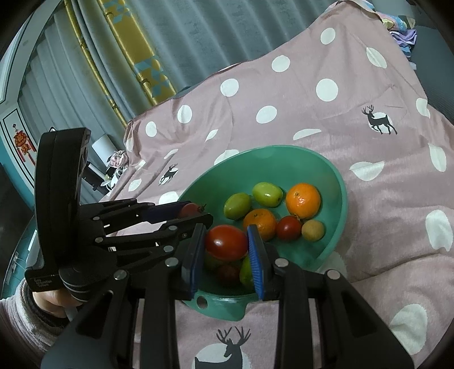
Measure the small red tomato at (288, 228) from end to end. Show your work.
Physical size ≈ 2.9 cm
Edges: (288, 215), (288, 240)
Size in pixels = 240 − 215 = 25 px
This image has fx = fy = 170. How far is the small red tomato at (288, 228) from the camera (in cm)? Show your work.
Depth = focal length × physical size / size in pixels = 170 × 2.9 / 25 = 19.7 cm
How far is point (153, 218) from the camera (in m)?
0.164
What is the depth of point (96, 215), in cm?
12.8
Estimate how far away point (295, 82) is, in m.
0.427
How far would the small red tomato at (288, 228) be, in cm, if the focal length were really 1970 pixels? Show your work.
Depth = focal length × physical size / size in pixels = 1970 × 2.9 / 25 = 228.5 cm
